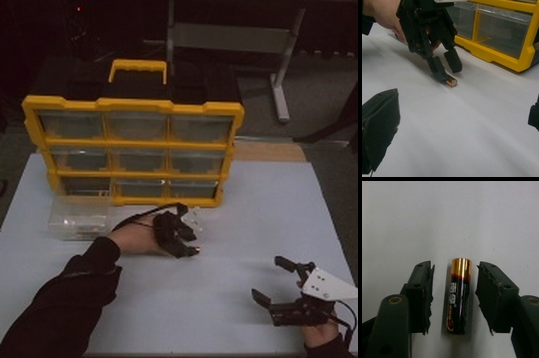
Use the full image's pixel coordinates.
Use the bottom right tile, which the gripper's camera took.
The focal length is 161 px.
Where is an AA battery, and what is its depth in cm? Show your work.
Position in the image: (458, 294)
Edge pixels: (455, 334), (462, 258)
Size in the image = √((462 − 455)² + (334 − 258)²) = 76 px
True size ≈ 5.0 cm
Distance from the camera = focal length × true size / size in the image = 161 × 5.0 / 76 = 10.6 cm
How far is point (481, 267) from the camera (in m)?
0.093
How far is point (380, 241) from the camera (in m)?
0.128
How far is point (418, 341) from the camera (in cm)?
10.8
